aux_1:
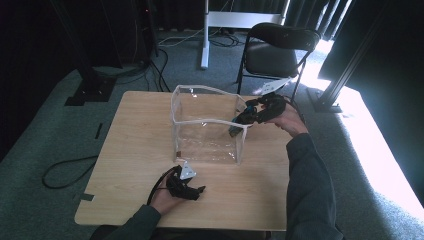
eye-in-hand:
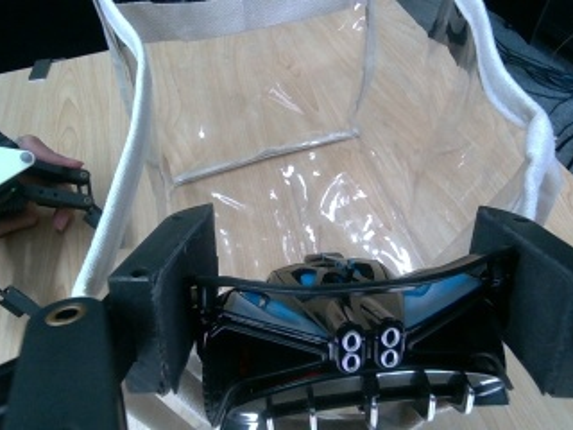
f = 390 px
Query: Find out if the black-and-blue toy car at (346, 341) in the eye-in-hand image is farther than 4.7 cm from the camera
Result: yep
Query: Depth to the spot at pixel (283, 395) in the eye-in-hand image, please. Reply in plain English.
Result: Around 8 cm.
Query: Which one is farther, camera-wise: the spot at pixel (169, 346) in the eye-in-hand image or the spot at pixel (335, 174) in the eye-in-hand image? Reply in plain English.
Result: the spot at pixel (335, 174) in the eye-in-hand image
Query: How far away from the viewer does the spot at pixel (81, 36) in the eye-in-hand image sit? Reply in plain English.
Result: I'd estimate 114 cm.
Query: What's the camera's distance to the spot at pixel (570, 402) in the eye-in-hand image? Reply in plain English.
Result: 25 cm from the camera.
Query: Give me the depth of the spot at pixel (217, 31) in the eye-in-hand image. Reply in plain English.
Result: Somewhere near 29 cm.
